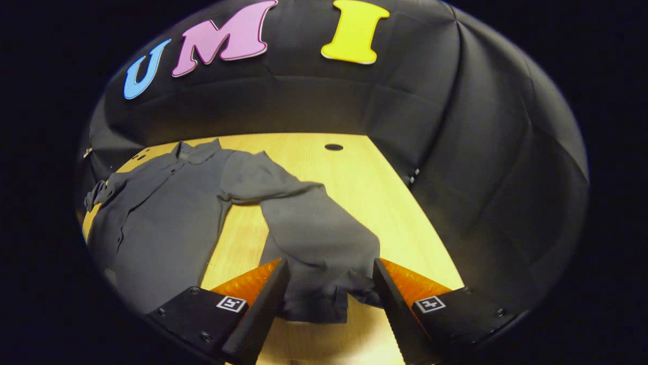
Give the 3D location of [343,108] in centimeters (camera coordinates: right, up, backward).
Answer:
(6.2, 28.2, -53.0)

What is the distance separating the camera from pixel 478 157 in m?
0.356

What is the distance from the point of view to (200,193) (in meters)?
0.280

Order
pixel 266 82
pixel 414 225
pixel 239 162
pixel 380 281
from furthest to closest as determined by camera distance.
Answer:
pixel 266 82 → pixel 239 162 → pixel 414 225 → pixel 380 281

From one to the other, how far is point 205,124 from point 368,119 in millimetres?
613

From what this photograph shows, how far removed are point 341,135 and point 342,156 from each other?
18.6 cm

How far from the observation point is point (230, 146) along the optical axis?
50.3 cm

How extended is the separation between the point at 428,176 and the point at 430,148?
0.118m

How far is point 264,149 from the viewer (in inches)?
19.06

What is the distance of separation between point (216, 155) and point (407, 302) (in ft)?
1.623

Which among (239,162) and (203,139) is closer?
(239,162)

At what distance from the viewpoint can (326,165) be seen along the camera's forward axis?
416 millimetres

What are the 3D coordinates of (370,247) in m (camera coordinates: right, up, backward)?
(0.060, -0.094, -0.204)

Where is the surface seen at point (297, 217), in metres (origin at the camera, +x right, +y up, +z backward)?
(-0.039, -0.056, -0.242)

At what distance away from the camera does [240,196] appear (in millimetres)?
259

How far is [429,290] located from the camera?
0.070m

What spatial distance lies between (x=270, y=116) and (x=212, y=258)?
0.517 m

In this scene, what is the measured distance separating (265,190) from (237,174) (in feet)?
0.286

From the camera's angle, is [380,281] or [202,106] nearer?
[380,281]

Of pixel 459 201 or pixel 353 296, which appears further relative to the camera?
pixel 459 201

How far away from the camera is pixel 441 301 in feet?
0.167

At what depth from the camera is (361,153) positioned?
1.606 feet

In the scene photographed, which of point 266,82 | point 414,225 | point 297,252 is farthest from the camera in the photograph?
point 266,82
